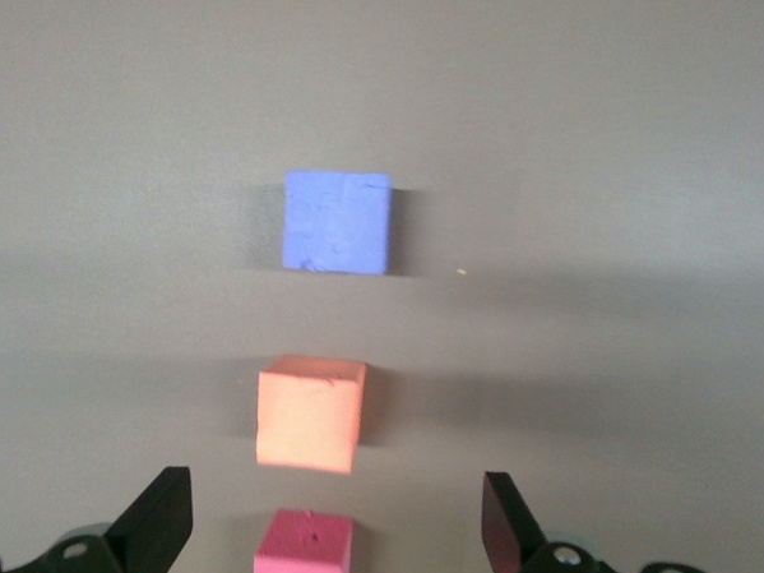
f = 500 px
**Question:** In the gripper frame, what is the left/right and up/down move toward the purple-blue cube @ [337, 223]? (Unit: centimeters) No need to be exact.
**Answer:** 1 cm left / 10 cm up.

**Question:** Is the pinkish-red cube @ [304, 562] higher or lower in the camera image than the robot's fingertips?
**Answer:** Lower.

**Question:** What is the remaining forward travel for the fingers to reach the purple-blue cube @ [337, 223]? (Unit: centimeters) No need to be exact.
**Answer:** ~14 cm.

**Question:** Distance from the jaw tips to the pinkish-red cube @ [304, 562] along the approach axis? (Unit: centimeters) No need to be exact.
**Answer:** ~15 cm.

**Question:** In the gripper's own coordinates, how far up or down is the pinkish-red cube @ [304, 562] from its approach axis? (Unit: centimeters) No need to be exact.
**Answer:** 12 cm down.

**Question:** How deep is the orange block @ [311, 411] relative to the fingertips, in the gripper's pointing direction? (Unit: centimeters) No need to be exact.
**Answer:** ~15 cm.

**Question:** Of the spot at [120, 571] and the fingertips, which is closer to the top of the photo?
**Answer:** The fingertips.

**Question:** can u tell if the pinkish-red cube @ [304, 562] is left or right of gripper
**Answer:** Left.

